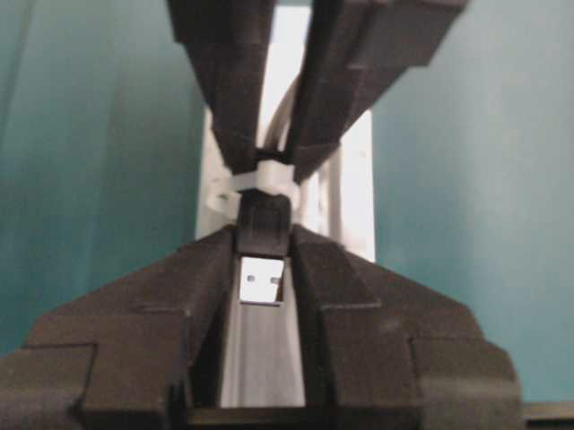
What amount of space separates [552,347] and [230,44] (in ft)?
0.53

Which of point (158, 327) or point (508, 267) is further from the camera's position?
point (508, 267)

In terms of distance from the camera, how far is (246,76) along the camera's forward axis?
0.11m

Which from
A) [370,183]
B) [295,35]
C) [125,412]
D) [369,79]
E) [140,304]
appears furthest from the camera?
[295,35]

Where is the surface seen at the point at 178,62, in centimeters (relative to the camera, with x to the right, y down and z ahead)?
(-4.1, -6.3, 24.0)

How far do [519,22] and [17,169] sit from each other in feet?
0.71

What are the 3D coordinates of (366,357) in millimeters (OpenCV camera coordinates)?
(12, 19, 74)

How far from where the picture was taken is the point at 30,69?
0.790 ft

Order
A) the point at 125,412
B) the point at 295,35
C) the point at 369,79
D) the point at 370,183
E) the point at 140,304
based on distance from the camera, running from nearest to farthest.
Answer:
the point at 125,412, the point at 140,304, the point at 369,79, the point at 370,183, the point at 295,35

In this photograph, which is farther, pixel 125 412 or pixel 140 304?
pixel 140 304

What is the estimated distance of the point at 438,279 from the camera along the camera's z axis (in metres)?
0.21

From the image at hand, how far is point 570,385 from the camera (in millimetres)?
195

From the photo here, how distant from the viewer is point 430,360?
7.2cm

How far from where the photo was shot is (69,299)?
0.21m

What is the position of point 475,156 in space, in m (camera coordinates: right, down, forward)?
(0.078, -0.022, 0.224)

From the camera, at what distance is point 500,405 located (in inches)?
2.63

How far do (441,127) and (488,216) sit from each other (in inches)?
1.58

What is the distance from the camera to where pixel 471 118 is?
0.753ft

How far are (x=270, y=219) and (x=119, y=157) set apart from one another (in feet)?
0.31

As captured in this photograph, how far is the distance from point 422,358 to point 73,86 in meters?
0.21

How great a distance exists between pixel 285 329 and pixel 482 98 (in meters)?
0.13

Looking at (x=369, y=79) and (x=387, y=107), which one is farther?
(x=387, y=107)

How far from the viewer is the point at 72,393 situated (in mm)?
68
